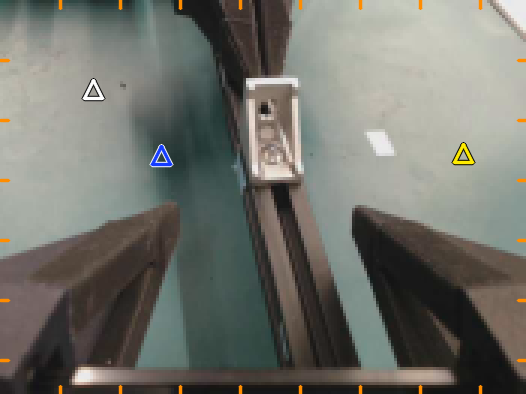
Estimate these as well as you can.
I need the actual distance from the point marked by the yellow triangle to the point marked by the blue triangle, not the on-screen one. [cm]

Roughly 15.2 centimeters.

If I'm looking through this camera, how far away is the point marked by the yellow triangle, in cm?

Roughly 26.7 centimeters.

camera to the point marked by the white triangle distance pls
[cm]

Roughly 27.0 centimeters.

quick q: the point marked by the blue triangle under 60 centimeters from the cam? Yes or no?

Yes.

